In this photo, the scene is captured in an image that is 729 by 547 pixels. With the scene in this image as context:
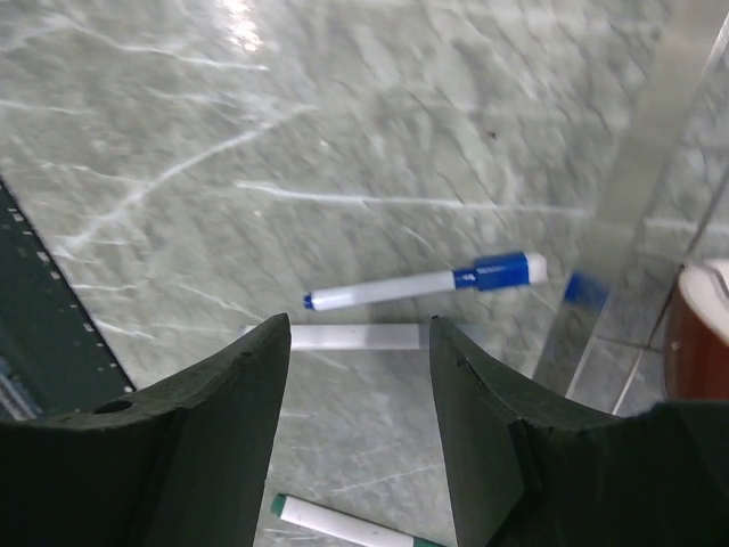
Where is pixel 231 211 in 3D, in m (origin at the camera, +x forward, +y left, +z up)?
(0.204, 0.065, 0.027)

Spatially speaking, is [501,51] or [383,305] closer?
[501,51]

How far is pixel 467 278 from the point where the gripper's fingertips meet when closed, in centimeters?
7.3

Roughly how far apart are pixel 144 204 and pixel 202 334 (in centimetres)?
7.1

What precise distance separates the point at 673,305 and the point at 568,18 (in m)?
0.11

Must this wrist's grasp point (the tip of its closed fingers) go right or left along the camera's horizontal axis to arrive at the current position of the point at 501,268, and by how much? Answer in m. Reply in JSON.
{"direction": "right", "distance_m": 0.062}

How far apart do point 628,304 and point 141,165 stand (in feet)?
0.77

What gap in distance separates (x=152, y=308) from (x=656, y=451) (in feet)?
0.77

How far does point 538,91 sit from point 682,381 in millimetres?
118

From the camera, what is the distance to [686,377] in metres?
0.14

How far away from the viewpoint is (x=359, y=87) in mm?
181

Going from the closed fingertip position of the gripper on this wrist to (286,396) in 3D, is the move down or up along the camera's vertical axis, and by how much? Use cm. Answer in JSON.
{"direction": "down", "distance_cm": 5.0}

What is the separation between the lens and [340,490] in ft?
0.90

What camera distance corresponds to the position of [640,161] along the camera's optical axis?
0.616ft

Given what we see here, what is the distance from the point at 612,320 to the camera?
0.717 feet

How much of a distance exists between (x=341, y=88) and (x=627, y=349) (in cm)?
18.7

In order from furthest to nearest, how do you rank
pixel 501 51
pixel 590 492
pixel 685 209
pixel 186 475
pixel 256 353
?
pixel 685 209, pixel 501 51, pixel 256 353, pixel 186 475, pixel 590 492

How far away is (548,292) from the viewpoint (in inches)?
8.41

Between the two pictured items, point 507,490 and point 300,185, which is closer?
point 507,490

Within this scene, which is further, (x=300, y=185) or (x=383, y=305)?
(x=383, y=305)

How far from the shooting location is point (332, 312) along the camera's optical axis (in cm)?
22.3

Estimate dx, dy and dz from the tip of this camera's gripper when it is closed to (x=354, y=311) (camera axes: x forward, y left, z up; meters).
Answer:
(0.073, 0.004, -0.002)

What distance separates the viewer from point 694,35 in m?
0.17

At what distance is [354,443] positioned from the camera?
0.26 meters

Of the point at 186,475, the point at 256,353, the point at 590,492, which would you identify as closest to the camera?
the point at 590,492

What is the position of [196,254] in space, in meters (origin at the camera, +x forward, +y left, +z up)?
(0.214, 0.085, 0.008)

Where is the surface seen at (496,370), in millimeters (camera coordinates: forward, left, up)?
(96, -26, -21)
